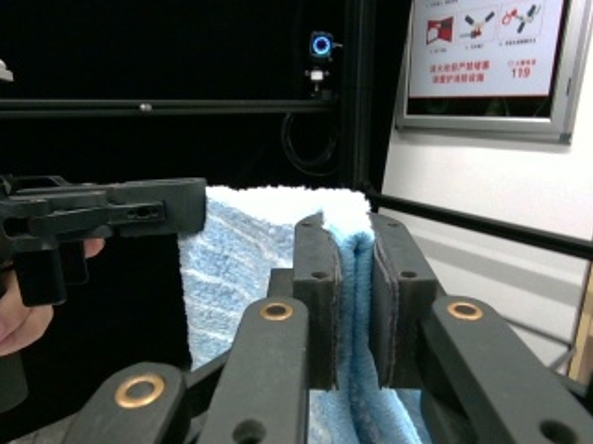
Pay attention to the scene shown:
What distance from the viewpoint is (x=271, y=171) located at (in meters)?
1.426

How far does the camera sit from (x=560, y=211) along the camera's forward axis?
3.887 ft

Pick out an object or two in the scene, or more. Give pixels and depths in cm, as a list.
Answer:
- towel (238, 259): 17.9 cm

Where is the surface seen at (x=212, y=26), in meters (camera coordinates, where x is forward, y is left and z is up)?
(1.133, 0.235, 0.548)

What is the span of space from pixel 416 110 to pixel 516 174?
0.440 meters

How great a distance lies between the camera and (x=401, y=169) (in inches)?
63.71

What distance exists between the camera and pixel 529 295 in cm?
131.2

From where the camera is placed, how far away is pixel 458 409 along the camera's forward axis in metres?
0.063

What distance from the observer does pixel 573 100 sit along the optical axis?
1098 millimetres

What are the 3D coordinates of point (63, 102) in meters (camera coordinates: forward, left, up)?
(0.928, 0.526, 0.271)

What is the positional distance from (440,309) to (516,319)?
1521 millimetres

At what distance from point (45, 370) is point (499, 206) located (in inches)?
59.35

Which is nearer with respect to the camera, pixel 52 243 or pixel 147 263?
pixel 52 243

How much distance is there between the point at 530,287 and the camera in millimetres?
1304

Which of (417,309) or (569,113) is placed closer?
(417,309)

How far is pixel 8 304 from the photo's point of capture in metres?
0.188

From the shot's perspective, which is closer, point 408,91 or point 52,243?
point 52,243

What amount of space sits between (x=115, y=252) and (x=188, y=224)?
44.40 inches
